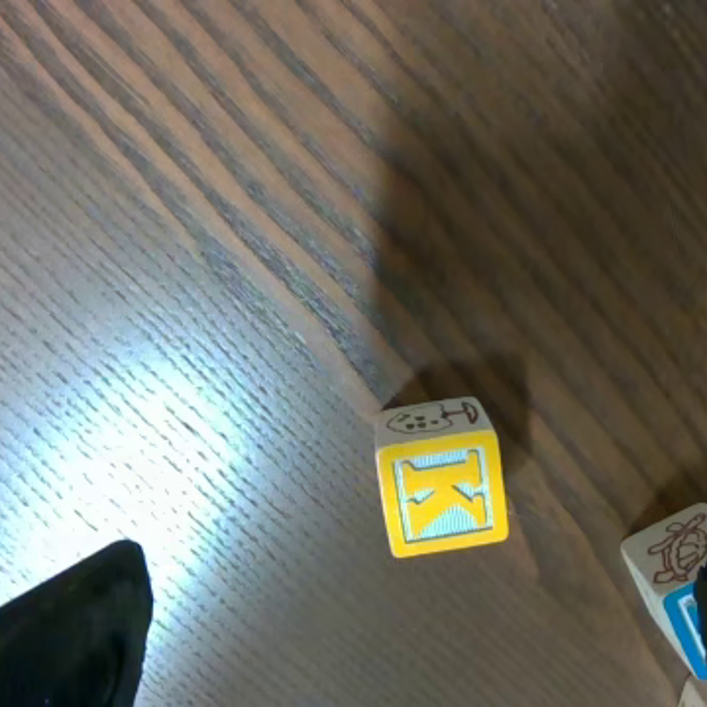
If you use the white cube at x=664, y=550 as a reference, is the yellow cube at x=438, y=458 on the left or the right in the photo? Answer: left
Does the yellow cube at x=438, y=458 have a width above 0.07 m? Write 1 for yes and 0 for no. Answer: 0
